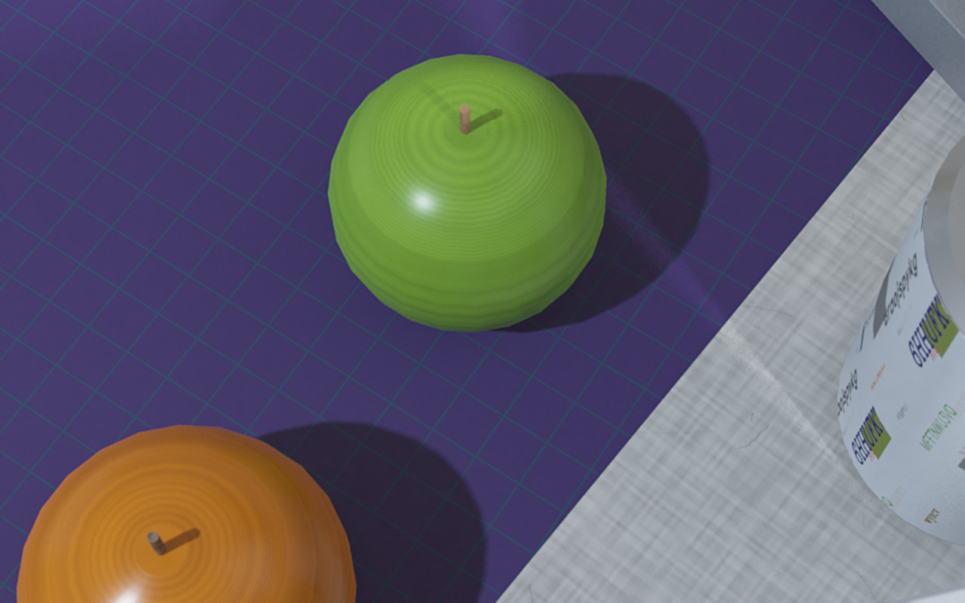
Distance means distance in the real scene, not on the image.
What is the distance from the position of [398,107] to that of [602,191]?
0.057 meters

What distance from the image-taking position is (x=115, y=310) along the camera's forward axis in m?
0.473

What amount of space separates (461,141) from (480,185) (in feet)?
0.040

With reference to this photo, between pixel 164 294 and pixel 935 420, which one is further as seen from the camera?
pixel 164 294

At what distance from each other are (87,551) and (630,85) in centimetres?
21.6

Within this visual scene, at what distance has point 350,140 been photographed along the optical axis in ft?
1.418

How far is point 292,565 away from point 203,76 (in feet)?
0.592

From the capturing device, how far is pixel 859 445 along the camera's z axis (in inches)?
17.24

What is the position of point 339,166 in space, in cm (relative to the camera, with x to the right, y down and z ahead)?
(-3.6, -3.4, 43.5)

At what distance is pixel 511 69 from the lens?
0.435m

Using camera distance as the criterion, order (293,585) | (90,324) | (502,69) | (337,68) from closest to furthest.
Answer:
(293,585) < (502,69) < (90,324) < (337,68)

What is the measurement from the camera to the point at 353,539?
0.446 m

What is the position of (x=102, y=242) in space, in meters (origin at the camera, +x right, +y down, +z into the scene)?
(-0.106, -0.017, 0.482)

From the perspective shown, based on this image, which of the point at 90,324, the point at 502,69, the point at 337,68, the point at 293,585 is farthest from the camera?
the point at 337,68

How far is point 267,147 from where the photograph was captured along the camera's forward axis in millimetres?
493

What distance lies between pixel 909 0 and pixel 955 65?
0.023m

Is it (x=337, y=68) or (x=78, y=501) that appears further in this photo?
(x=337, y=68)

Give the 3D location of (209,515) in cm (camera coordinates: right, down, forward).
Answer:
(-6.0, 4.7, 37.6)

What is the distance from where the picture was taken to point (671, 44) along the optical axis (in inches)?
19.94

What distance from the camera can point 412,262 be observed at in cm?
42.2

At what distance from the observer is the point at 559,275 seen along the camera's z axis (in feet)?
1.418

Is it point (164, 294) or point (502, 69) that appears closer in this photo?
point (502, 69)

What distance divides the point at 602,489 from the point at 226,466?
111 millimetres
